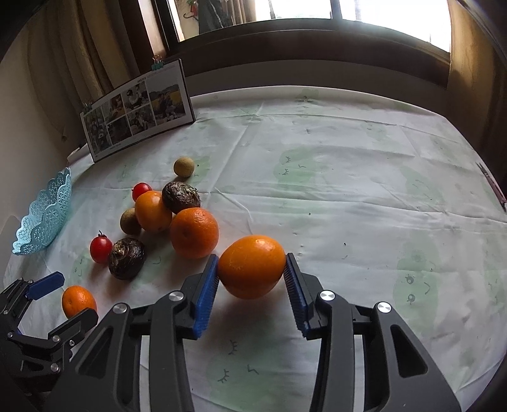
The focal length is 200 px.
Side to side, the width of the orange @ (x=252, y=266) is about 0.040 m.
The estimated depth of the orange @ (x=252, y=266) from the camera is 0.099 m.
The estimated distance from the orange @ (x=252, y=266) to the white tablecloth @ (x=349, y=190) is 0.126 m.
